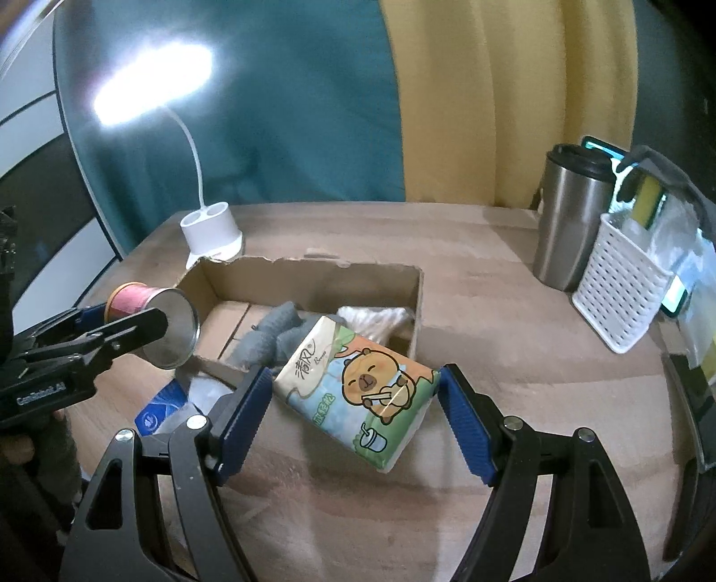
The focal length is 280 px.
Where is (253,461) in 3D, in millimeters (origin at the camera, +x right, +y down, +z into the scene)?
(-84, 139, 188)

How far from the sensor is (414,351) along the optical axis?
0.173 meters

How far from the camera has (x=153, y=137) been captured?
439 millimetres

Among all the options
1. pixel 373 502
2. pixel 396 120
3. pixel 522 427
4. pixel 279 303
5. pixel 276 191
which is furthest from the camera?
pixel 276 191

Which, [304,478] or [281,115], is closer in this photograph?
[304,478]

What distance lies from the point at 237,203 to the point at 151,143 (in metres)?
0.287

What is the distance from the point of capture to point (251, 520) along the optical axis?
148 mm

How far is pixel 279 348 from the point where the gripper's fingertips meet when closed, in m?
0.118

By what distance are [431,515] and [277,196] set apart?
1.889 feet

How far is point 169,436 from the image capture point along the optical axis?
0.210 ft

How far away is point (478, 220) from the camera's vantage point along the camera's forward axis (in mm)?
409

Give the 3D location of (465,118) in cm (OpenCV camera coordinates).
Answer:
(16.6, -26.3, 32.9)

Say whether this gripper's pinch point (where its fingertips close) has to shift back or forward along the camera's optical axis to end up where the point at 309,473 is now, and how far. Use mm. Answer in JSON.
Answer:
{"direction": "forward", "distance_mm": 50}

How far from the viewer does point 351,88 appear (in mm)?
343

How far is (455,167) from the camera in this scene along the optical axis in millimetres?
401

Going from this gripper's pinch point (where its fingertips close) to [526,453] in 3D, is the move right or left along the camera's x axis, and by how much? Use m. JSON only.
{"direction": "right", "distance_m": 0.046}

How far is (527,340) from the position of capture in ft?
0.775

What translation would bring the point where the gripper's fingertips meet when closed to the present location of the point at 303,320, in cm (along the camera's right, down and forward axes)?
(-5.1, -1.0, 13.7)

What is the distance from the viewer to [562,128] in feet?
1.053

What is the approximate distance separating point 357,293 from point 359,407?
0.169 meters

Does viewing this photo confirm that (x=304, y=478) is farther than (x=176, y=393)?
No

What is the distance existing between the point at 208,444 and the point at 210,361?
0.448ft

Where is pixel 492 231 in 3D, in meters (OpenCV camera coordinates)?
(0.215, -0.096, 0.382)

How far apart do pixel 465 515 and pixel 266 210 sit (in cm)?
58.0

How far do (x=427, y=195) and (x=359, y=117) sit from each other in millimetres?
182

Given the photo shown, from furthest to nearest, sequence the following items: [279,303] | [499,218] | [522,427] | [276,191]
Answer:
[276,191]
[499,218]
[279,303]
[522,427]

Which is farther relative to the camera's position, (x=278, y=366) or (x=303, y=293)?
(x=303, y=293)
